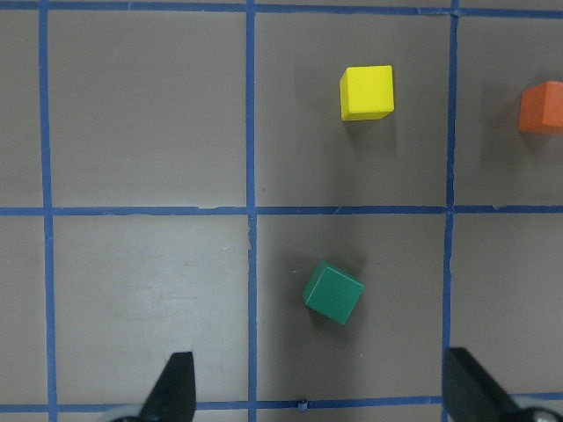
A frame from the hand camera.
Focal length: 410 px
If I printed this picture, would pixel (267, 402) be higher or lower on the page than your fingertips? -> Pixel (267, 402) is lower in the picture.
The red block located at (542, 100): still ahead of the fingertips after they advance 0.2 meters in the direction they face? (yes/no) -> yes
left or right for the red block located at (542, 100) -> Right, no doubt.
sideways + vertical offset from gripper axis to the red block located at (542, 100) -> Shift 0.274 meters to the right and 0.148 meters up.
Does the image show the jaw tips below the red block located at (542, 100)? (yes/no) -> Yes.
